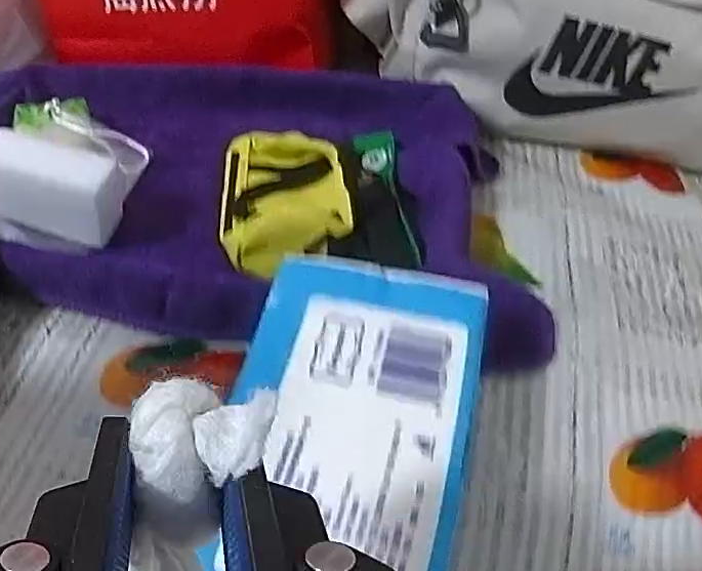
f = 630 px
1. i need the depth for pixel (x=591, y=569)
About 24 cm.
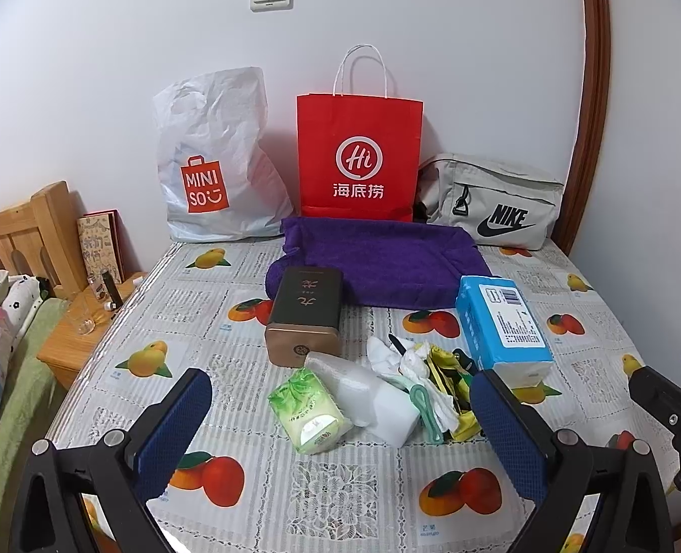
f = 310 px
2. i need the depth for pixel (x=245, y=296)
About 46 cm.
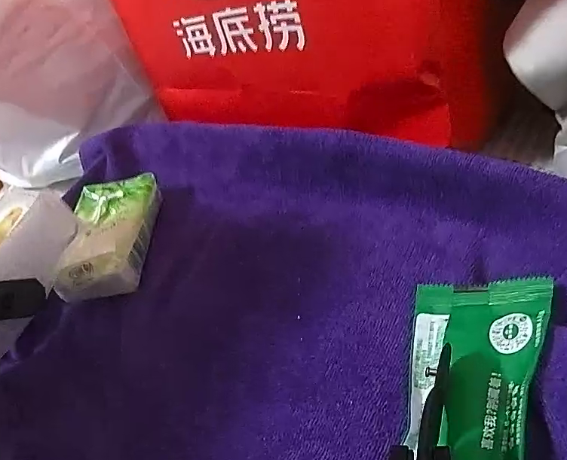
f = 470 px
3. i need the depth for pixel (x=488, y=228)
About 19 cm.
